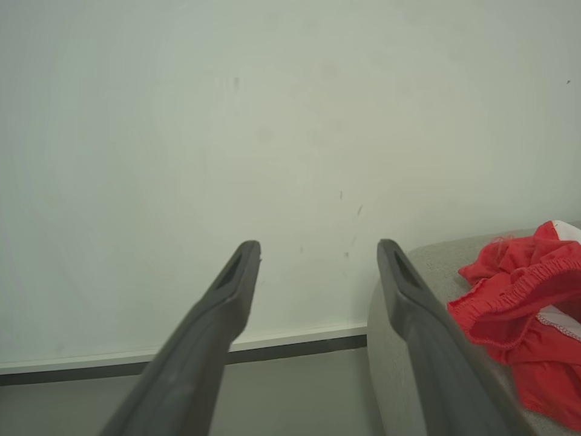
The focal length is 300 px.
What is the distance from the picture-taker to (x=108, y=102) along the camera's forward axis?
0.505 metres

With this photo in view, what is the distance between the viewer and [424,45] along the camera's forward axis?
0.439 metres

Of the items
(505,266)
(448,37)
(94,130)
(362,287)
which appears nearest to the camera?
(505,266)

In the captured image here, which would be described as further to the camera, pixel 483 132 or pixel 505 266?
pixel 483 132

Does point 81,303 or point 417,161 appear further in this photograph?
point 81,303

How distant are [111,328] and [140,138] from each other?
1.399 feet

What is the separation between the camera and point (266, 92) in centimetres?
48.3

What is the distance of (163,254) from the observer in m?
0.595

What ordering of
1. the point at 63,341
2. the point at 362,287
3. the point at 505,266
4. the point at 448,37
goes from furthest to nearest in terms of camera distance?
the point at 63,341 → the point at 362,287 → the point at 448,37 → the point at 505,266

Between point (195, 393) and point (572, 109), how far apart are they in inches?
26.82

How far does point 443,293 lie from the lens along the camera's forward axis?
31.3 centimetres

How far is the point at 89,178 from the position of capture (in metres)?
0.551

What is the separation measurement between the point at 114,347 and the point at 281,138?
0.607 metres

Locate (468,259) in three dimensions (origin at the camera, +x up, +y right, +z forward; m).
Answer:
(-0.053, 0.232, 0.349)

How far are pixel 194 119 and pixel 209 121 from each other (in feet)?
0.077

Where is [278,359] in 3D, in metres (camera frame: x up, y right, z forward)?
(-0.334, -0.028, 0.672)

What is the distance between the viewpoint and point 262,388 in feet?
2.002

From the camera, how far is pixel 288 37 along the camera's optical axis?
0.453m

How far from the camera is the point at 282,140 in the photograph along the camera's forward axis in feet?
1.662

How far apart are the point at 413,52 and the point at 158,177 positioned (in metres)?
0.467

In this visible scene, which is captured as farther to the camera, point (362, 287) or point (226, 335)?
point (362, 287)

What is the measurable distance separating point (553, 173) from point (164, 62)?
702 millimetres

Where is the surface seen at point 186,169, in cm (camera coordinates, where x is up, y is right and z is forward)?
(8.2, -17.6, 53.5)
